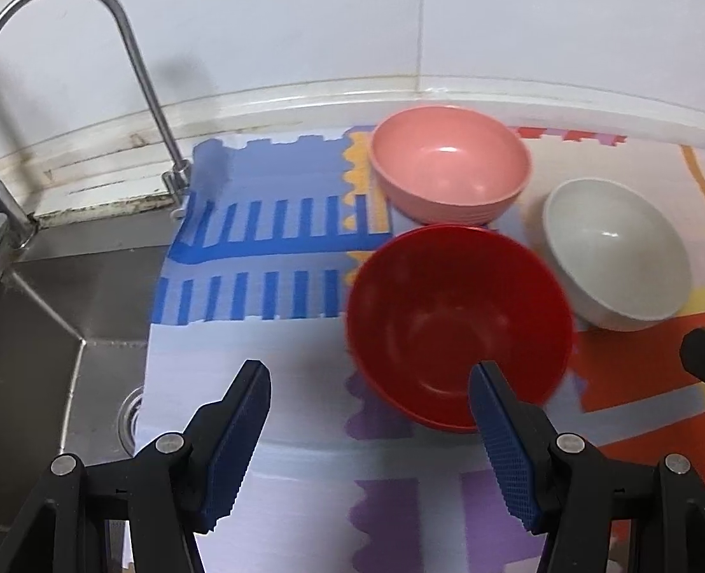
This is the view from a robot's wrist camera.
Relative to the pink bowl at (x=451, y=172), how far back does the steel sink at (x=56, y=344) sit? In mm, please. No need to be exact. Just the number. 107
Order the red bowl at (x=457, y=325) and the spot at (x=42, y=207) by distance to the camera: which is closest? red bowl at (x=457, y=325)
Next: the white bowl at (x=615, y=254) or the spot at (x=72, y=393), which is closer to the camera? white bowl at (x=615, y=254)
